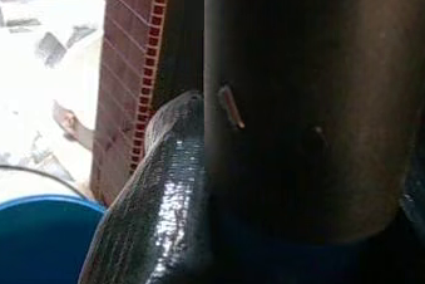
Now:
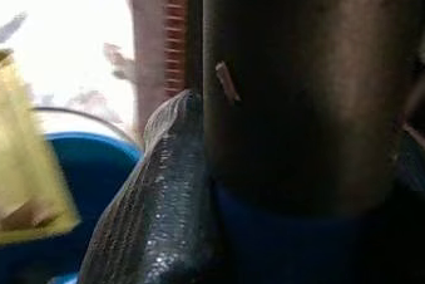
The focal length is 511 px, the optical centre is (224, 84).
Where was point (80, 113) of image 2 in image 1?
[35, 171]
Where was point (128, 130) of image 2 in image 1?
[82, 186]
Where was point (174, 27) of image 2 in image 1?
[150, 92]
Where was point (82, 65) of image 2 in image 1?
[35, 127]
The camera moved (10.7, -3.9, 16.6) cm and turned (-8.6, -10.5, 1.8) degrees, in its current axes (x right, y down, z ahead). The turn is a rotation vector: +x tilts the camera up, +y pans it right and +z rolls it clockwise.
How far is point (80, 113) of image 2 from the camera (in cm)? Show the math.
Same point in image 1: (35, 171)
Lens distortion: small
Without the rotation = (35, 171) rotated by (8.6, 10.5, -1.8) degrees = (139, 95)
Shift in x = 139 - 80 = 59 px
Pixels from centre = 139 - 224 = -85 px
Depth = (focal length * move right - pixels from centre * move ahead) / shift = (511 * 10.7 - (-85) * 16.6) / 59 = (5467.7 - (-1411)) / 59 = 6878.7 / 59 = 116.6 cm
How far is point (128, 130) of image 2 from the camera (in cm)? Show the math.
Same point in image 1: (82, 186)
Lens distortion: small
Without the rotation = (82, 186) rotated by (8.6, 10.5, -1.8) degrees = (183, 109)
Shift in x = 183 - 128 = 55 px
Pixels from centre = 183 - 224 = -41 px
Depth = (focal length * move right - pixels from centre * move ahead) / shift = (511 * 10.7 - (-41) * 16.6) / 55 = (5467.7 - (-680.6)) / 55 = 6148.3 / 55 = 111.8 cm
